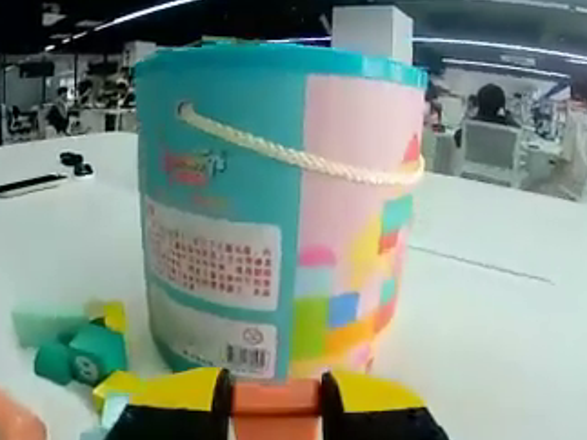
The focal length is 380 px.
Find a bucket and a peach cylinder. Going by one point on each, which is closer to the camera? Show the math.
Bucket: pixel (277, 211), depth ≈ 18.4 cm
Peach cylinder: pixel (8, 420), depth ≈ 13.7 cm
Depths: 13.7 < 18.4
Closer to the camera: peach cylinder
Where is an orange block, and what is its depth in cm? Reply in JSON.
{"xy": [277, 439], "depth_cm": 10.5}
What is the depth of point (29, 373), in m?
0.21
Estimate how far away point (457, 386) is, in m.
0.22
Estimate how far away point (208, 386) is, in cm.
9.2
